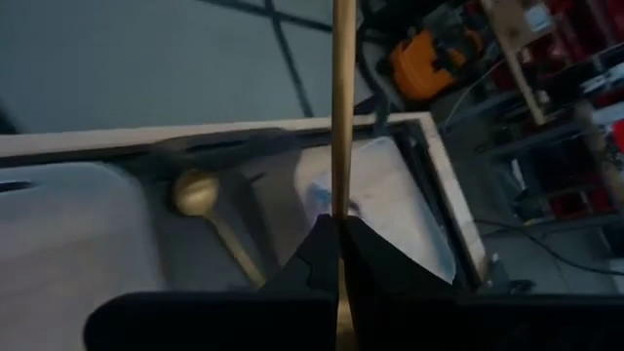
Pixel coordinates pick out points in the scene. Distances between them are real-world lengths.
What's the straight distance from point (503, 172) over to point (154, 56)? About 256.7 centimeters apart.
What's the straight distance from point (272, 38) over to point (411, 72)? About 108.6 centimeters apart.
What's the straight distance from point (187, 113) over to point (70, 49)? About 41.4 centimeters apart.
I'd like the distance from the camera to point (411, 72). The camera is 228.0 centimeters from point (411, 72).
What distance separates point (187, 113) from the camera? The camera is 125.5 centimeters from point (187, 113).
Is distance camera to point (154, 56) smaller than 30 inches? no
